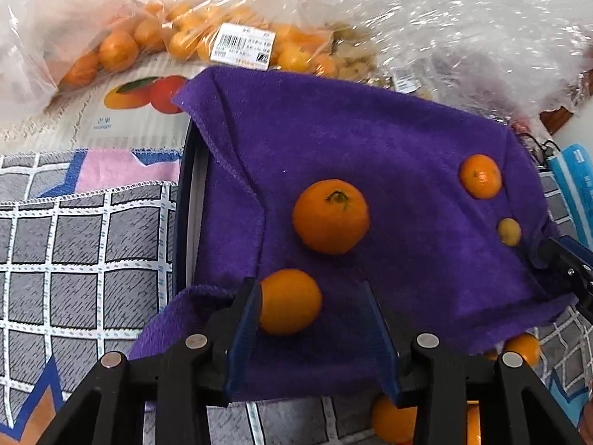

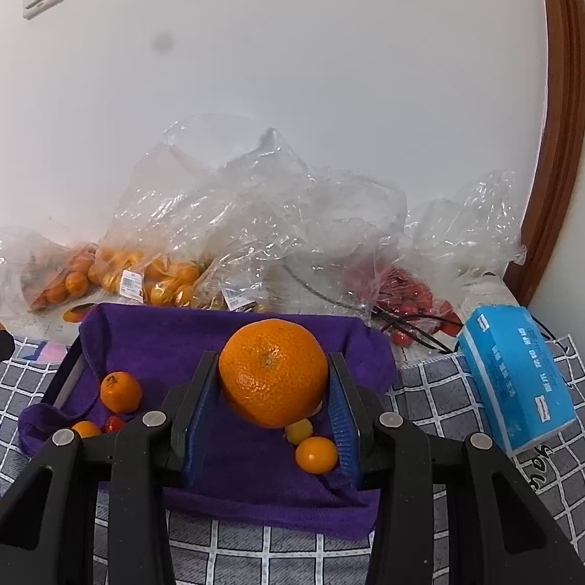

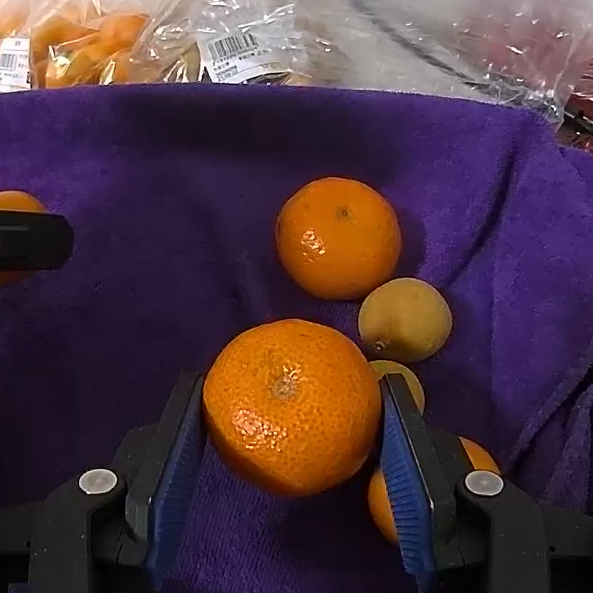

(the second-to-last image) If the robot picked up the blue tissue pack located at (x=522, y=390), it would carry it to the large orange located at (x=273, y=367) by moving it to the left in the frame.
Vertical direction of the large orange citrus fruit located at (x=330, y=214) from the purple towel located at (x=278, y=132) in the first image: down
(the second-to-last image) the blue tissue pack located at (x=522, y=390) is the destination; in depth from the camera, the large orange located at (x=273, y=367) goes farther
